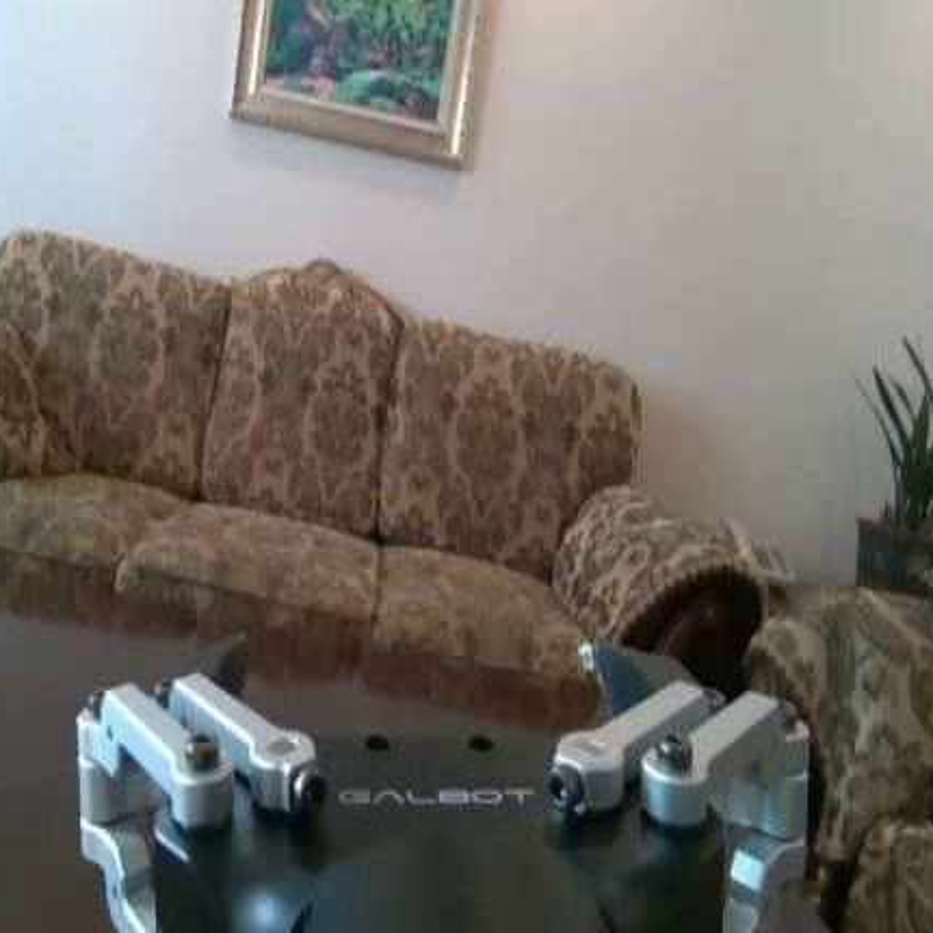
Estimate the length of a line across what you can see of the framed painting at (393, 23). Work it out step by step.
Real span ~ 80.9 cm
Edges: (246, 7), (482, 34)
Span in the image = sqrt((482 - 246)**2 + (34 - 7)**2) = 238 px
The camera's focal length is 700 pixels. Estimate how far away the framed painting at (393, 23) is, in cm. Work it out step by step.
Distance = focal length * real span / span in the image = 700 * 80.9 / 238 = 237.9 cm
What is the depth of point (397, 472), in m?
2.125
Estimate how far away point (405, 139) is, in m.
2.419
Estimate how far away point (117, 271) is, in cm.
217.7
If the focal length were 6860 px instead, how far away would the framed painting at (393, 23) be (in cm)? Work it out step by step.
Distance = focal length * real span / span in the image = 6860 * 80.9 / 238 = 2331.8 cm
